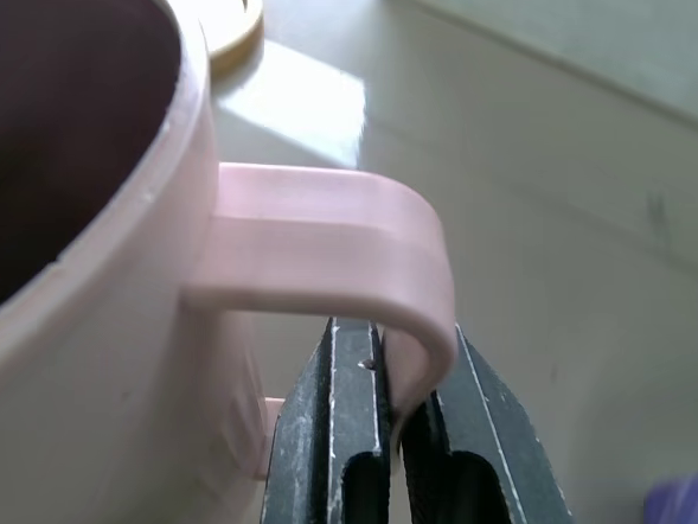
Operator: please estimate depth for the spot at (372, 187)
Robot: About 6.3 cm
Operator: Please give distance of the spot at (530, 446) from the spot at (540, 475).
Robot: About 0.4 cm
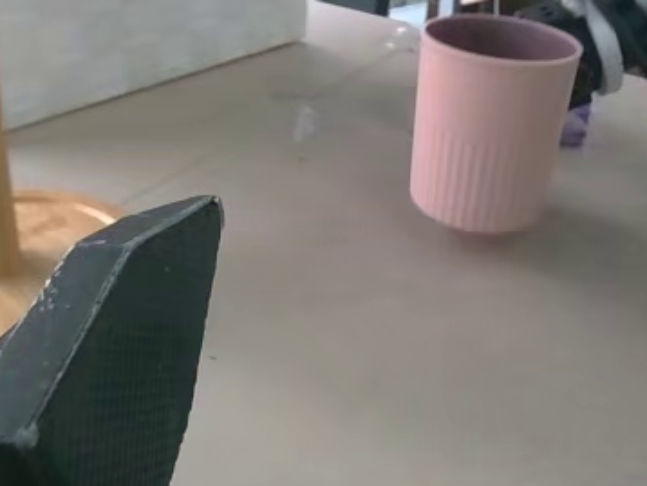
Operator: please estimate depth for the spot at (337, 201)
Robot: About 40.3 cm
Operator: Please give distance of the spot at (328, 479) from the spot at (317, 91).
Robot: About 36.4 cm
